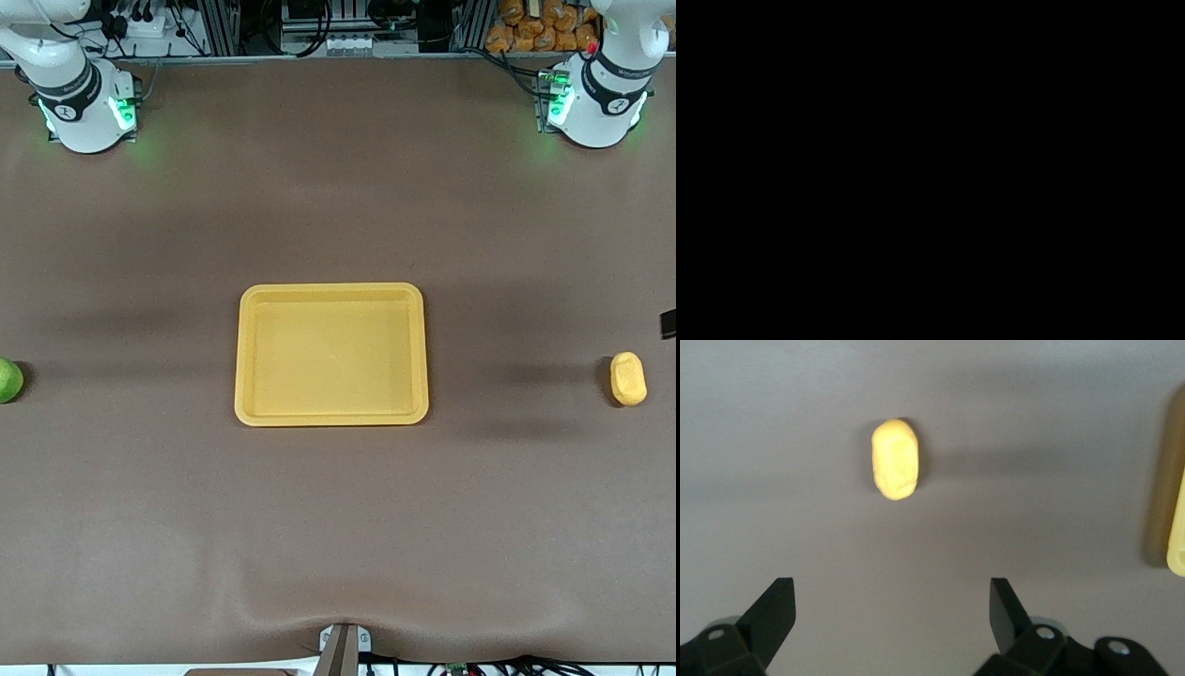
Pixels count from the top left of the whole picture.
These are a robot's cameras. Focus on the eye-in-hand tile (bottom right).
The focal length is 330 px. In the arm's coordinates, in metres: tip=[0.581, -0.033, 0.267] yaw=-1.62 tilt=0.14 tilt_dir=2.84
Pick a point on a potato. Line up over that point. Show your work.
Potato: pixel (895, 459)
Where the gripper would land: (911, 486)
Gap right in the picture ≈ -0.017 m
Gap up in the picture ≈ 0.033 m
Picture right, in the arm's axes = (cos(yaw), sin(yaw)) = (cos(-1.62), sin(-1.62)) = (-0.049, -0.999)
Picture up, in the arm's axes = (-sin(yaw), cos(yaw)) = (0.999, -0.049)
Move = gap right * picture right + gap up * picture up = -0.017 * (-0.049, -0.999) + 0.033 * (0.999, -0.049) = (0.034, 0.015) m
Target = tip + move = (0.581, -0.033) + (0.034, 0.015) = (0.615, -0.018) m
Length of the move = sqrt(0.034^2 + 0.015^2) = 0.037 m
Lined up before moving (within 0.02 m)? 0.037 >= 0.02, so no
